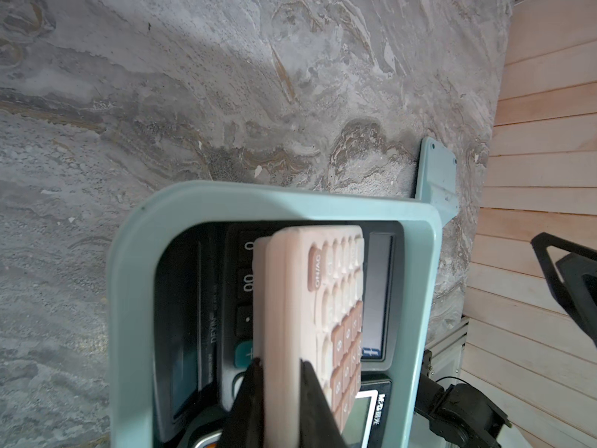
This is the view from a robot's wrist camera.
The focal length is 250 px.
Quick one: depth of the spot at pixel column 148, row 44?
18.2 cm
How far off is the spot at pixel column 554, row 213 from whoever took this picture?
59.6 cm
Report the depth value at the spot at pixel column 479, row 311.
70.8 cm
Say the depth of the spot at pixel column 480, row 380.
72.0 cm
